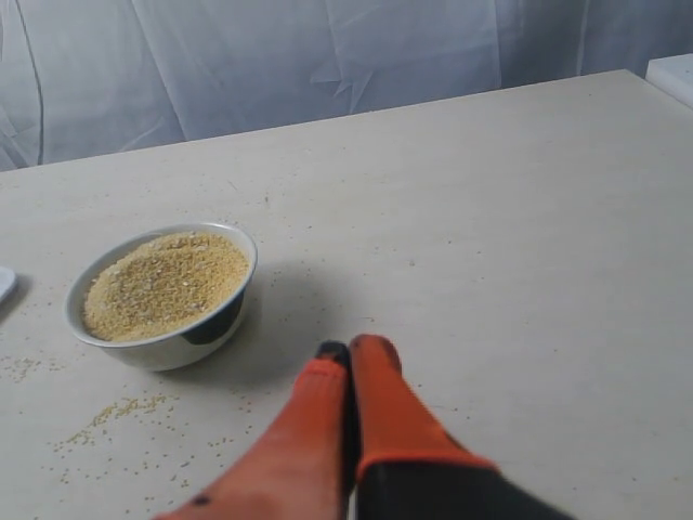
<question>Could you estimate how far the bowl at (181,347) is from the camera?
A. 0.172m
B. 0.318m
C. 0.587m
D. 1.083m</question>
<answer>B</answer>
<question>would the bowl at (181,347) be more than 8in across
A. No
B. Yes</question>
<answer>A</answer>
